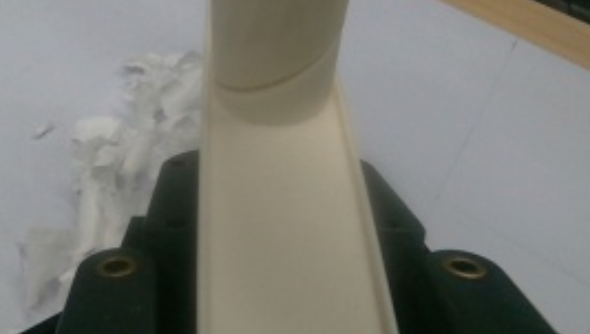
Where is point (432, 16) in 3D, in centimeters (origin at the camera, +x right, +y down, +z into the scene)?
(8.1, -9.1, 30.7)

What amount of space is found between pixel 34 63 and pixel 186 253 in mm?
175

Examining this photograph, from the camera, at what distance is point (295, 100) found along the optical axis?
3.81 inches

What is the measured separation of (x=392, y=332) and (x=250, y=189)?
0.033 meters

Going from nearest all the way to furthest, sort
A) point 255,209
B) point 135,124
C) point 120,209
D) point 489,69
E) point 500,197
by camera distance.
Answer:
point 255,209 < point 120,209 < point 135,124 < point 500,197 < point 489,69

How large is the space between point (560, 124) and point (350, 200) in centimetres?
22.3

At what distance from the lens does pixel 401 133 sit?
236 millimetres

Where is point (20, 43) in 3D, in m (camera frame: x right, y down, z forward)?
(-0.130, -0.059, 0.212)

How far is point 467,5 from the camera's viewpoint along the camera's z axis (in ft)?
1.184

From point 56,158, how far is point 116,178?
0.026 meters

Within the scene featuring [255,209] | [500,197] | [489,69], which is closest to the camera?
[255,209]

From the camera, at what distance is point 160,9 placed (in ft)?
0.827

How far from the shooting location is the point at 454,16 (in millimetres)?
312

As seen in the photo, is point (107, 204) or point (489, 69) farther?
point (489, 69)

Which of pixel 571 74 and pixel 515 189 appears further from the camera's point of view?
pixel 571 74

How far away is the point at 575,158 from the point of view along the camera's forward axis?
0.837 feet

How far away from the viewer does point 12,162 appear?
173 millimetres

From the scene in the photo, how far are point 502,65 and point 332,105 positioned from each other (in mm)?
223

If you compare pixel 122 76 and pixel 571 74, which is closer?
pixel 122 76

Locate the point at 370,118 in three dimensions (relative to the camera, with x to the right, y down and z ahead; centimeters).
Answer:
(3.5, -2.3, 23.8)

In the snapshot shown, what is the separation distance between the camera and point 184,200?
0.088 meters

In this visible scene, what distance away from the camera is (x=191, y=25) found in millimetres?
249
